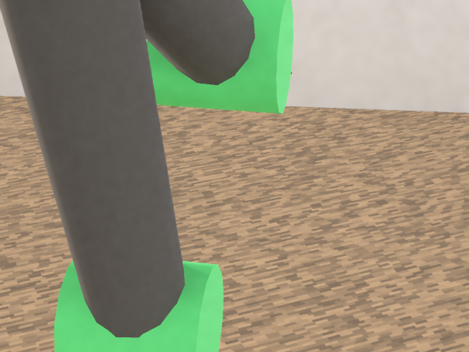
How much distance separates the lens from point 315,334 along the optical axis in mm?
2427

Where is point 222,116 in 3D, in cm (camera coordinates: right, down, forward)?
(-4.6, -22.4, 369.8)

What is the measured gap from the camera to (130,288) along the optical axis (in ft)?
1.79

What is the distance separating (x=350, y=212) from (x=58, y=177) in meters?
2.55

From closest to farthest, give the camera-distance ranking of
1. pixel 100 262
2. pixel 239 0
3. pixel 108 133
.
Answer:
1. pixel 108 133
2. pixel 100 262
3. pixel 239 0

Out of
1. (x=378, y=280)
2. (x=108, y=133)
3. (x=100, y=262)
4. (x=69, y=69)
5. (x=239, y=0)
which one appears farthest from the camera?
(x=378, y=280)

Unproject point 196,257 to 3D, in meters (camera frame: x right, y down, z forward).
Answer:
(-0.107, 0.231, 2.762)

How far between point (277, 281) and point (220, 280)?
203.1cm

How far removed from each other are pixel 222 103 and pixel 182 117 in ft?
9.97

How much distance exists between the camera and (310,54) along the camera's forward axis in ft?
12.12

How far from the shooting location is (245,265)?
2722mm

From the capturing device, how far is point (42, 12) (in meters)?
0.41

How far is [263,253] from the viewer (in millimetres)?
2783

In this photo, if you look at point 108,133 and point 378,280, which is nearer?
point 108,133

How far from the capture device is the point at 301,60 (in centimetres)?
370.7

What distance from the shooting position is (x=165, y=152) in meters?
3.41

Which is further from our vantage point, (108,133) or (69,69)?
(108,133)

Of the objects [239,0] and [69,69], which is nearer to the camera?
[69,69]

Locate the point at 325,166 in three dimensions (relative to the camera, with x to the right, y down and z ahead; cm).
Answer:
(30.9, -3.4, 330.4)

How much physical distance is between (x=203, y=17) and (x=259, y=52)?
9.4cm

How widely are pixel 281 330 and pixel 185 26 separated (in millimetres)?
1961

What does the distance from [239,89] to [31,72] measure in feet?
0.74

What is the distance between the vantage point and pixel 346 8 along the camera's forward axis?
3601 mm
